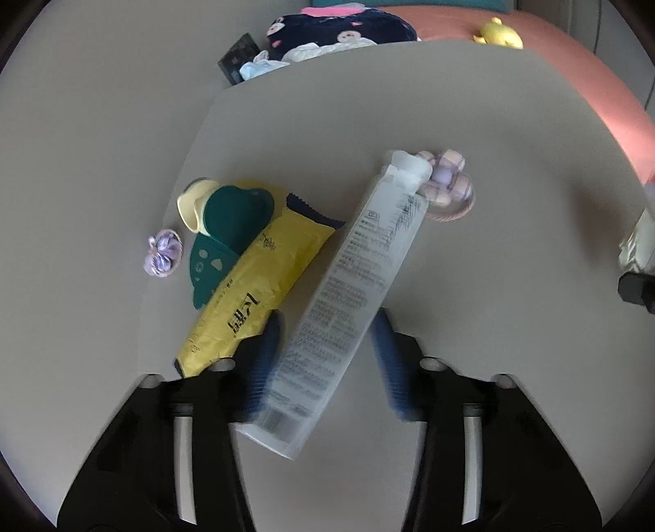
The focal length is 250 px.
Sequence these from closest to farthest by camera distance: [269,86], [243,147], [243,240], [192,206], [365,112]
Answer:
1. [192,206]
2. [243,240]
3. [365,112]
4. [243,147]
5. [269,86]

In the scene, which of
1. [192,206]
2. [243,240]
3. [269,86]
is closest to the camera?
[192,206]

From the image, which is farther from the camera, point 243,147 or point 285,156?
point 243,147

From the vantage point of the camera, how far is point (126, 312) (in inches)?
6.39

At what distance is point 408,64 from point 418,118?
4.16 inches

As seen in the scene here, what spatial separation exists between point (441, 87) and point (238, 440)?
1.044ft

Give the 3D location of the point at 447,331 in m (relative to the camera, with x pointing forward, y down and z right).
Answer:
(0.115, 0.035, 0.060)

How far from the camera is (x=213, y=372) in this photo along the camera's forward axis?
7.3 cm

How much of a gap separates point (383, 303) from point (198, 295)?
127 millimetres

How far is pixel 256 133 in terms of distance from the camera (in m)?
0.215

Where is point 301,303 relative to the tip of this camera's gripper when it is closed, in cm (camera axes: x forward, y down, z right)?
(1.1, -1.1, -1.5)

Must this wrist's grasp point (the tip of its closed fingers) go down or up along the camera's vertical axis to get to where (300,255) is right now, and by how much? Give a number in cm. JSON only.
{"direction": "up", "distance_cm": 3.8}

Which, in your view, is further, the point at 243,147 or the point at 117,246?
the point at 243,147

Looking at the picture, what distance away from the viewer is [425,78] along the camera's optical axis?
0.184 m

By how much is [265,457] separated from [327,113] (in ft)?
0.859

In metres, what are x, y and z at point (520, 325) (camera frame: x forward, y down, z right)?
(0.103, 0.034, 0.102)

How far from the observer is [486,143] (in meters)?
0.143

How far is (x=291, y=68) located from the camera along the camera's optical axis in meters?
0.257

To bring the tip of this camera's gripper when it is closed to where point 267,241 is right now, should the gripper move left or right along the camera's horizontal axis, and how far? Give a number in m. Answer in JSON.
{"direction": "left", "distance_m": 0.033}

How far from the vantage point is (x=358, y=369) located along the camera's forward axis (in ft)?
0.399

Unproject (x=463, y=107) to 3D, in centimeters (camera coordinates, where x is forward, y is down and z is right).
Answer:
(16.0, -12.8, 11.2)

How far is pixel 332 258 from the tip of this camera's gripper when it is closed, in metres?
0.040

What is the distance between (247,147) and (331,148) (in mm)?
85

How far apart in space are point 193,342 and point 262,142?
17.5 cm

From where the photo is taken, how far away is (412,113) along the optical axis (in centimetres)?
17.0

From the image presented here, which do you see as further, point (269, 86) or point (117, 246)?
point (269, 86)

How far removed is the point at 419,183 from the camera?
11.9 centimetres
